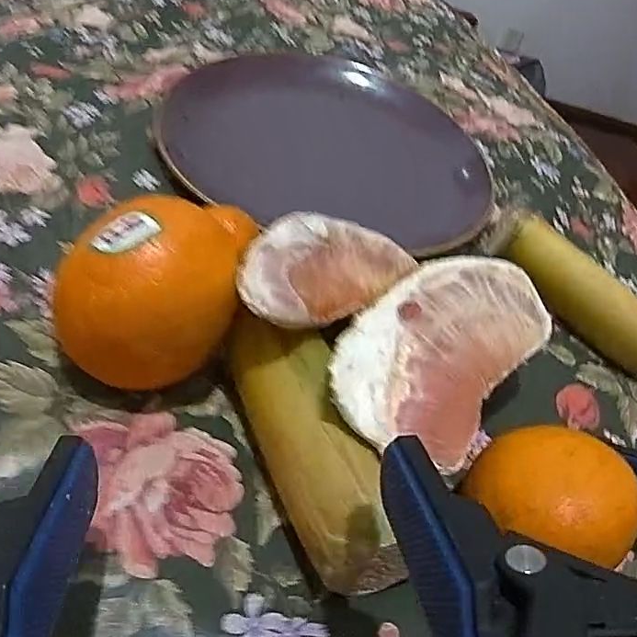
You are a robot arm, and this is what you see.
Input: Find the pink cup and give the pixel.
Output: This photo doesn't show any pink cup.
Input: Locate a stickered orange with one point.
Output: (142, 291)
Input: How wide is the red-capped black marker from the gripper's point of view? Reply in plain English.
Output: I don't see a red-capped black marker.
